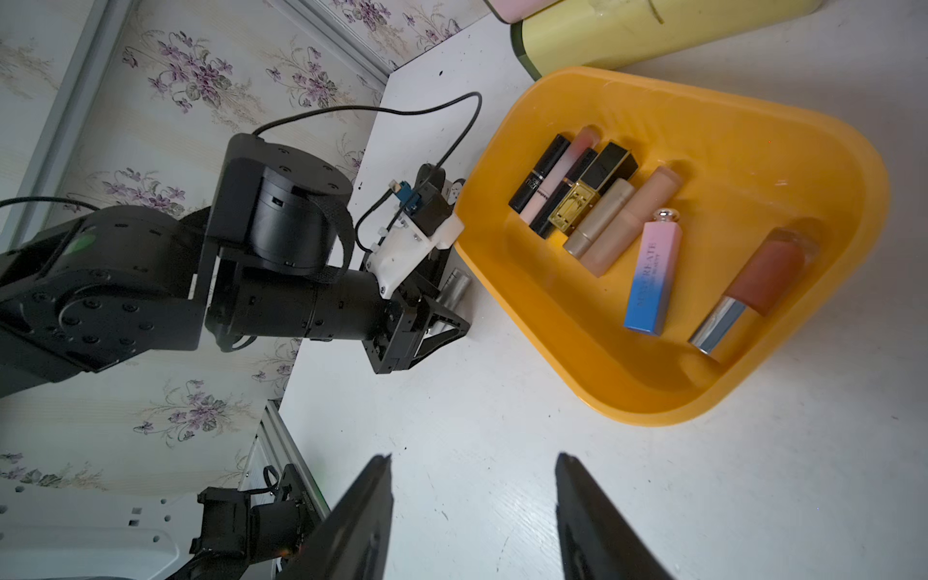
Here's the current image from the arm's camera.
Prompt: How far sideways must you move the gripper to be aligned with the pink-and-blue tube? Answer in inches. Tell me briefly.
Response: Best guess: 4.7 inches to the right.

Prompt: The silver cap: left or right of the hand? Answer in a sentence.
Response: It's right for the silver cap.

Prompt: Distance the end effector must still advance to come level with the pink-and-blue tube? Answer in inches. Answer in a sentence.
Response: It's 5.2 inches.

Prompt: Is the gripper going to be short of the silver cap even after moving 6 inches in the direction it points? True or false?
Response: False.

